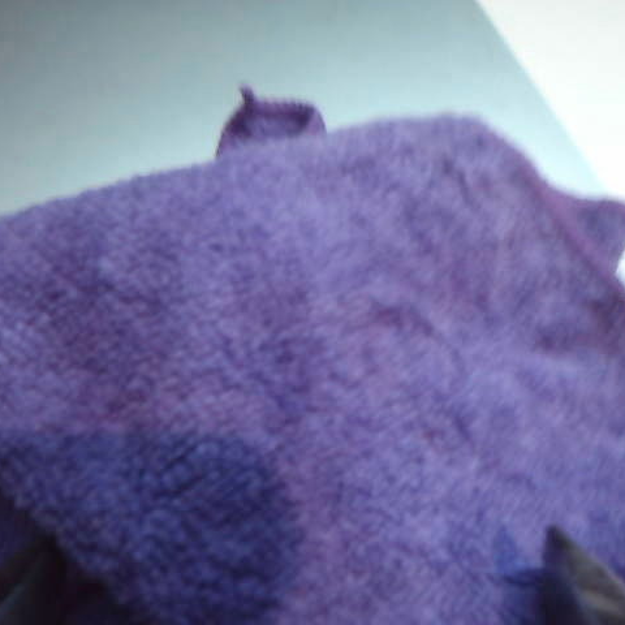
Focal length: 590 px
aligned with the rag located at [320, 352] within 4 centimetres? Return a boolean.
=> True
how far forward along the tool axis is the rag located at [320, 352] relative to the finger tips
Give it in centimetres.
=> 3 centimetres
